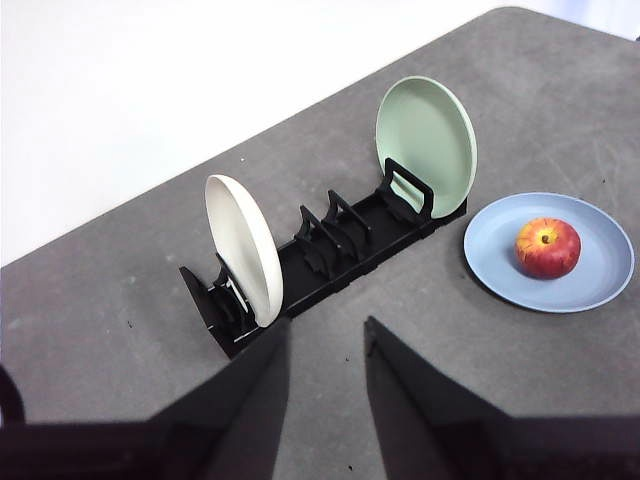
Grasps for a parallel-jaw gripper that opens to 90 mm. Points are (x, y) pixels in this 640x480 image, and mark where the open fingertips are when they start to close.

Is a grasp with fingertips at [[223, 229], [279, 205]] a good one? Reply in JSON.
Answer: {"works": true}

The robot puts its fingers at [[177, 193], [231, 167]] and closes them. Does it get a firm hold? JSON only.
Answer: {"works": false, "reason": "misses"}

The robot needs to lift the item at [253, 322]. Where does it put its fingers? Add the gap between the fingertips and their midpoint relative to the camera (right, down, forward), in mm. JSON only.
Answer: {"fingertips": [[189, 229], [256, 193]], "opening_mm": 84, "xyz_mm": [-118, -34, 515]}

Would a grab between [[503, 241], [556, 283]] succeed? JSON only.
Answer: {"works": false, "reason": "slips"}

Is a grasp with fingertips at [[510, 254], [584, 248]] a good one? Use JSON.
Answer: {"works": true}

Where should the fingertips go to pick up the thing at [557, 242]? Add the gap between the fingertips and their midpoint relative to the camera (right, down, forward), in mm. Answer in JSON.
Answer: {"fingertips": [[508, 242], [586, 260]], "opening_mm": 90, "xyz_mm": [271, 13, 565]}

